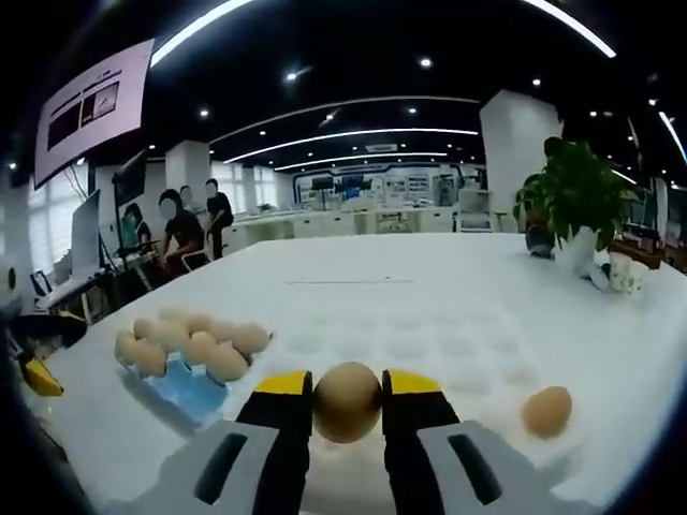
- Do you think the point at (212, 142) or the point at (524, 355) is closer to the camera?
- The point at (524, 355)
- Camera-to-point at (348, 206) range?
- 285 centimeters
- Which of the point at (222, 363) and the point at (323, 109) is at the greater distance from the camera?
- The point at (323, 109)
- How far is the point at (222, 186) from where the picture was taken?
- 500 centimeters
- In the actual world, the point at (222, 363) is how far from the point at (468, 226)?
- 286 centimeters
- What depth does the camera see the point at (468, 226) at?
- 248 centimeters
